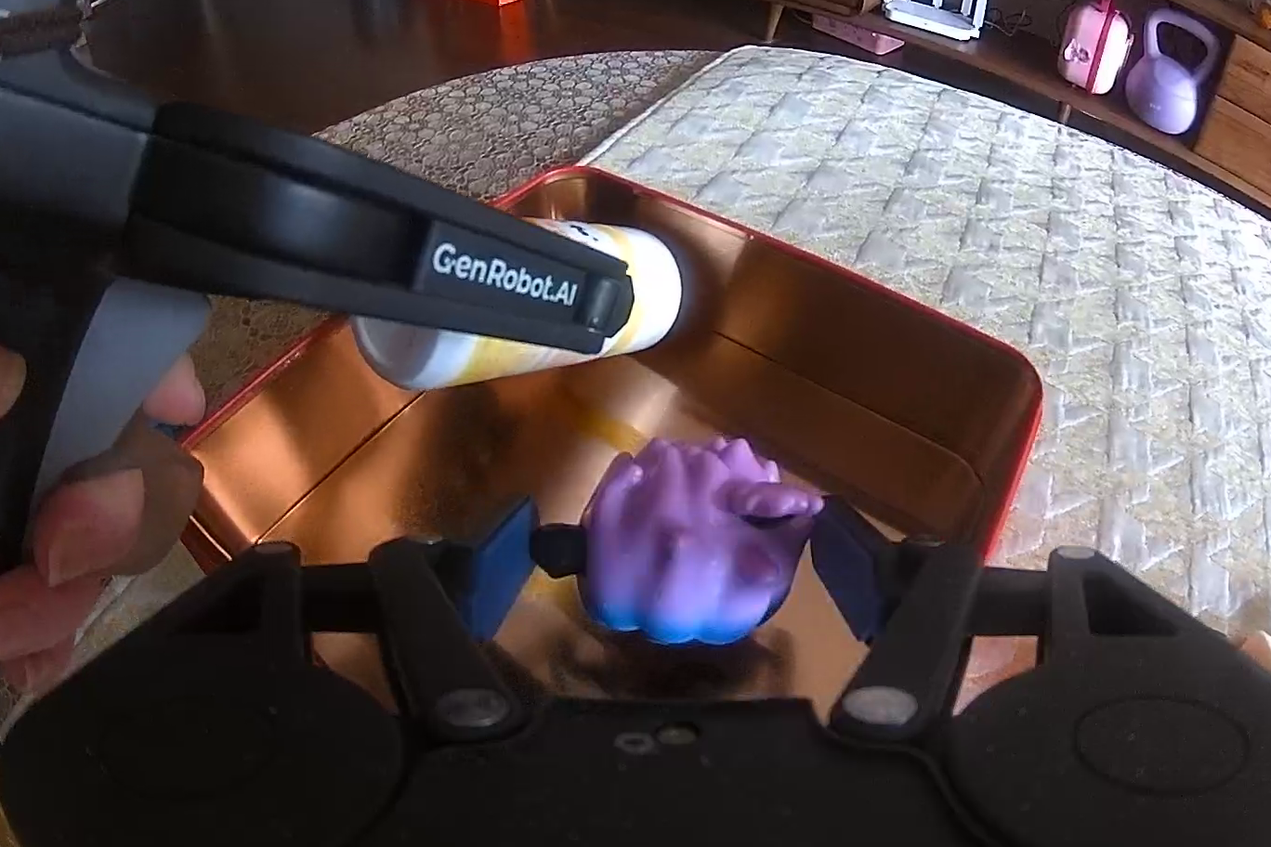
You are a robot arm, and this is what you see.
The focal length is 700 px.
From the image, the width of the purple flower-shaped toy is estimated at 4.2 cm.
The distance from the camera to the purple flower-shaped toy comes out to 12.4 cm.
